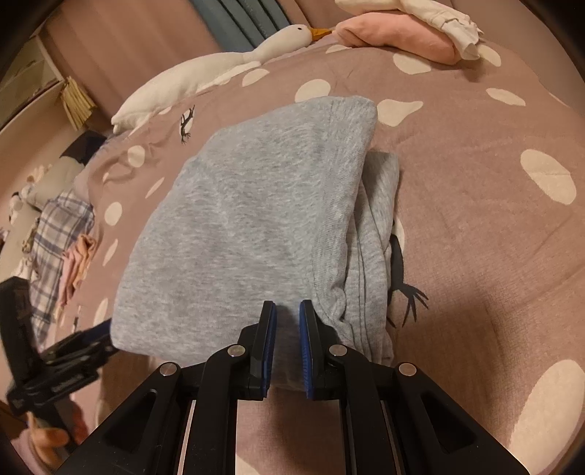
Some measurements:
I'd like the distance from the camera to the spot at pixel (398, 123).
It's roughly 0.191 m from the lens.
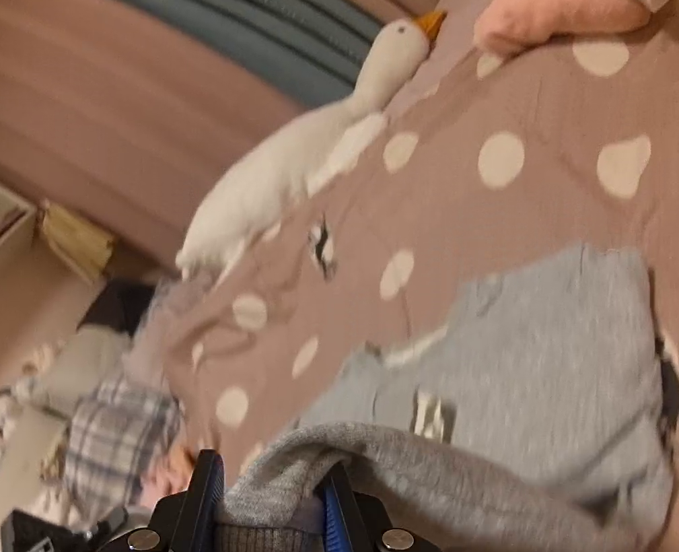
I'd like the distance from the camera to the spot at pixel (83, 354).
It's roughly 1.346 m from the lens.
